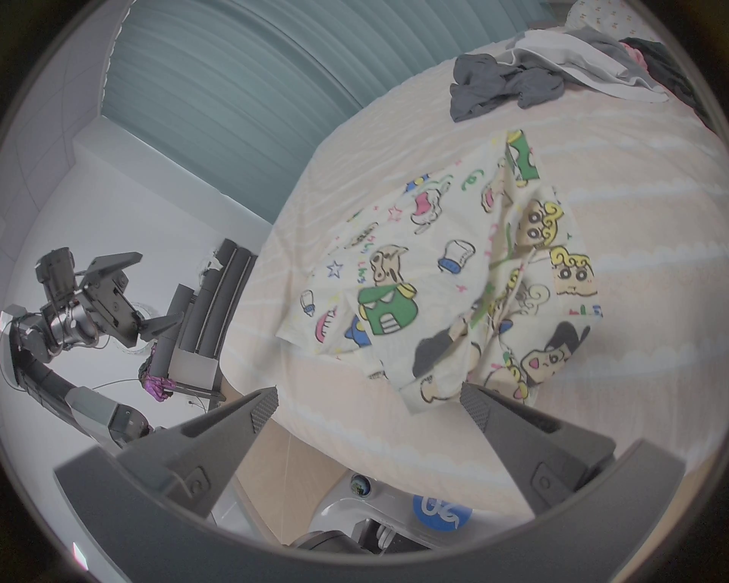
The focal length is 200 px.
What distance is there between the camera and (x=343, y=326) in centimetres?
17.9

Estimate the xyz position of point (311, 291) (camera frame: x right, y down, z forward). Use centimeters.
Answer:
(-7.1, -0.1, 25.7)

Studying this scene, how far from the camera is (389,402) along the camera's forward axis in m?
0.16

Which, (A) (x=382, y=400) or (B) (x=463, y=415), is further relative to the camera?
(A) (x=382, y=400)

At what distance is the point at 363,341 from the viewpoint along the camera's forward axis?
17.3 cm

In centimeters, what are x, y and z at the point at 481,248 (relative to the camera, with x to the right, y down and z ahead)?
(8.2, -3.1, 12.4)

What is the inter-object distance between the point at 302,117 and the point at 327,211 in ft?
4.39

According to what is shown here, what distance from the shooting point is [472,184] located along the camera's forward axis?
129 millimetres

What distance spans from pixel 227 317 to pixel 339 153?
1802 millimetres

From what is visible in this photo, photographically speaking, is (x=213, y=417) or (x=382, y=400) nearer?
(x=213, y=417)

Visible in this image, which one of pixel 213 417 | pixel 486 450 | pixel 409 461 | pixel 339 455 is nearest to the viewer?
pixel 213 417

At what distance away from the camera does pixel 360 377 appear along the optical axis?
0.638ft

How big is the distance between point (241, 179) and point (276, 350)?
2069 millimetres

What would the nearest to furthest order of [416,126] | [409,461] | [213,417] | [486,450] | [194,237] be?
[213,417]
[486,450]
[409,461]
[416,126]
[194,237]

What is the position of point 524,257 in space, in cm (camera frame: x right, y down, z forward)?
(12.3, -2.6, 12.4)

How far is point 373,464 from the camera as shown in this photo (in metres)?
0.15

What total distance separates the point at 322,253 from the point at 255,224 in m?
2.19

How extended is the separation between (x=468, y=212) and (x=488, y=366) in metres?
0.11

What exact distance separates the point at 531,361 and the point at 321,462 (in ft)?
2.97

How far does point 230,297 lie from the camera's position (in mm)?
1738

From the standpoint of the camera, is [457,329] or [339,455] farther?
[339,455]

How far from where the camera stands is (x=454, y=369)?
0.319ft

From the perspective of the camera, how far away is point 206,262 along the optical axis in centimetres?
167.3
